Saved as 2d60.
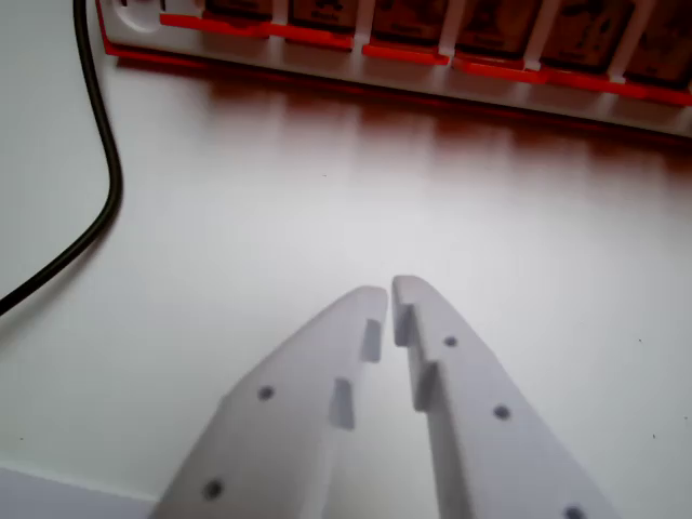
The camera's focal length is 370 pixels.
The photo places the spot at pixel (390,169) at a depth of 6.0 inches.
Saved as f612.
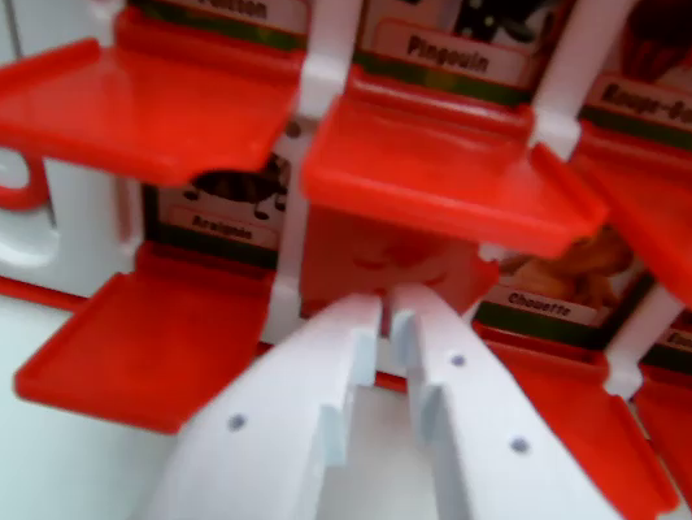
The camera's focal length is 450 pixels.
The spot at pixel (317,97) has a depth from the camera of 2.4 inches.
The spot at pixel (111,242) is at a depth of 3.2 inches.
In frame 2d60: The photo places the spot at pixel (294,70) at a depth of 5.8 inches.
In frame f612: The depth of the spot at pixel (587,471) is 2.6 inches.
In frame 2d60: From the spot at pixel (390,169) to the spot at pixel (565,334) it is 3.6 inches.
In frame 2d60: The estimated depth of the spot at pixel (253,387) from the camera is 2.5 inches.
